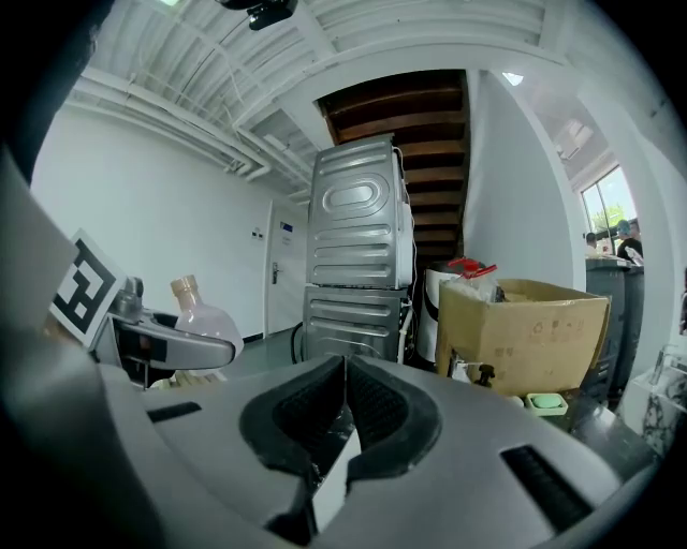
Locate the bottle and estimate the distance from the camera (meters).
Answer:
(203, 318), 0.132 meters

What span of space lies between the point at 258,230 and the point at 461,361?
2.468 m

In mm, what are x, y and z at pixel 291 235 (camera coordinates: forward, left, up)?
(2679, 921, 687)

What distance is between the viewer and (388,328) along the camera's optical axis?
674 millimetres

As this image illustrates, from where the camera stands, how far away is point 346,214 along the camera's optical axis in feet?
2.534

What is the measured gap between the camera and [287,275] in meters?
2.607

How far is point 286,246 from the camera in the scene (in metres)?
2.577

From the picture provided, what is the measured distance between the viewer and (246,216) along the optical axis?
1.897 m

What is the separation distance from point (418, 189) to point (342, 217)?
132.8cm

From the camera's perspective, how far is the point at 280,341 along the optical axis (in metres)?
2.139

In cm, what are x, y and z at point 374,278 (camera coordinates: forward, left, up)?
(70.6, -12.9, -1.4)

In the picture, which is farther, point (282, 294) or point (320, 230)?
point (282, 294)

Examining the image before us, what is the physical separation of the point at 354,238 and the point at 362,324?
0.401 meters

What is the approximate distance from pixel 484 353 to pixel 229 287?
88.97 inches

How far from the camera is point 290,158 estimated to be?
5.332 ft

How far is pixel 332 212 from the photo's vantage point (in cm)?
80.3

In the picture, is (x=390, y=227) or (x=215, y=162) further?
(x=215, y=162)

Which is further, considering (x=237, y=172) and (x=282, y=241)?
(x=282, y=241)
